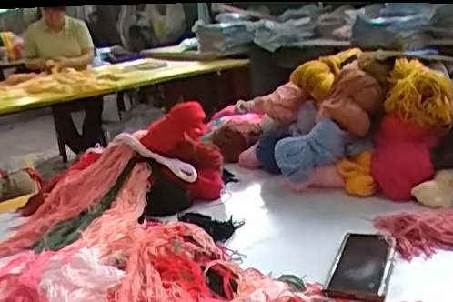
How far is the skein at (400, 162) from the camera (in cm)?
94.0
